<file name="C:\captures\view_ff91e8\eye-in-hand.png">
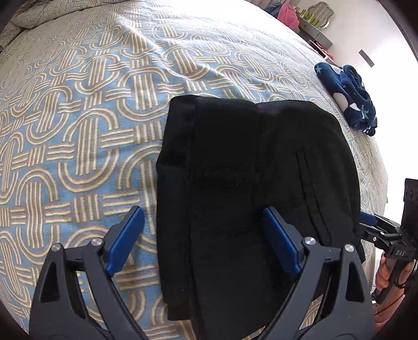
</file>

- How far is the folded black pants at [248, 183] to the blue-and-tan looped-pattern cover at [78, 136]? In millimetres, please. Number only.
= 151
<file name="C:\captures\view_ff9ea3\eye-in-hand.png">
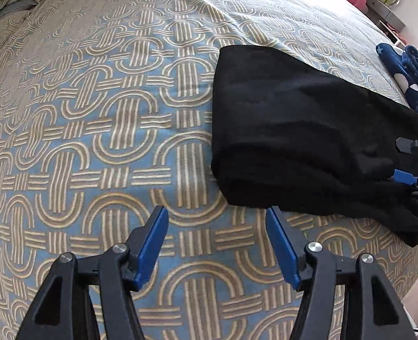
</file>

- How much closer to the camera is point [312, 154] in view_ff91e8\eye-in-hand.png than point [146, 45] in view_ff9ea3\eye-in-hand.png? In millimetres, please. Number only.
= 43
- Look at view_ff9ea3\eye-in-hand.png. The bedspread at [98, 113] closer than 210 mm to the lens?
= yes
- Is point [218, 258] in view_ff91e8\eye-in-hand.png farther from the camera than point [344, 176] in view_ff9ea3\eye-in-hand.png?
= no
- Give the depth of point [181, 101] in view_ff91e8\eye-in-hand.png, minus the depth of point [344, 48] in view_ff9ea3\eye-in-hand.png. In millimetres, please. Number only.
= -128
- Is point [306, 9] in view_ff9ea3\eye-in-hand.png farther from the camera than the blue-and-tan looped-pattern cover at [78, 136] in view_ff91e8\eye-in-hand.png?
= yes
